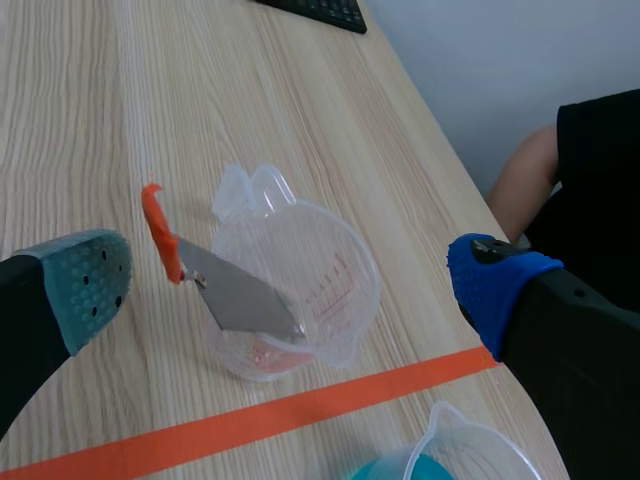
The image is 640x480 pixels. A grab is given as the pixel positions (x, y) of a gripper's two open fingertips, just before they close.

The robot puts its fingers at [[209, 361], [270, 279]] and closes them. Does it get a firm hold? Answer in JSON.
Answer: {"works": true}

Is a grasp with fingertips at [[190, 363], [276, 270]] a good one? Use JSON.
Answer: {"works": true}

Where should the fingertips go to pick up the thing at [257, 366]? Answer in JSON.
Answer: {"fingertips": [[179, 331], [255, 258]]}

